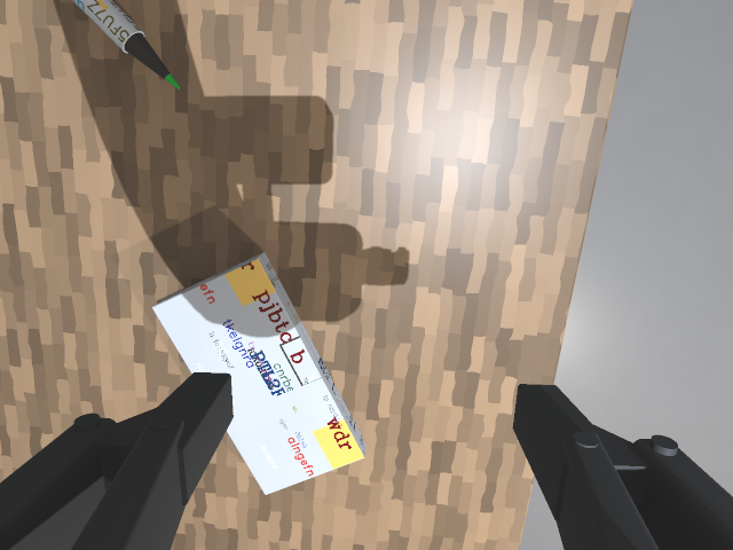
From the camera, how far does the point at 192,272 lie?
0.370 meters

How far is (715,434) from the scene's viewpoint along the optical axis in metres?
1.350

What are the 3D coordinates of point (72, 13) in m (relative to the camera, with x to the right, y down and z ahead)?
(-0.200, -0.178, 0.326)

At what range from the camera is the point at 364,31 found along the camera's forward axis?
1.048 feet

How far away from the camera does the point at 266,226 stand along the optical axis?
14.09 inches

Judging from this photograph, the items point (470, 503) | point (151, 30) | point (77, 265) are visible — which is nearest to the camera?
point (151, 30)

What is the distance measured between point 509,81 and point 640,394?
4.242 feet

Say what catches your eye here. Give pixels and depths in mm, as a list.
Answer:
- box [267, 372]: 367 mm
- marker [124, 33]: 310 mm

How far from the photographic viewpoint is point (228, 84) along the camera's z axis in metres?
0.333

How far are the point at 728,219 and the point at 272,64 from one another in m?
1.300

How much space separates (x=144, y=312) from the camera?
0.381 meters

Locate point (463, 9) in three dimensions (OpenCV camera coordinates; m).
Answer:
(0.063, -0.174, 0.313)

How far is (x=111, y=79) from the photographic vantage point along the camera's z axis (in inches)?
13.22

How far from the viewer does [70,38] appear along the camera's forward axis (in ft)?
1.083

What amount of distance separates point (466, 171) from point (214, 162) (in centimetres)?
18.2

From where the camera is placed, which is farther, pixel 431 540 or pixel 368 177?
pixel 431 540

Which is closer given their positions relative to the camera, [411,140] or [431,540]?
[411,140]

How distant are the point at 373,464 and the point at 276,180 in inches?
9.79
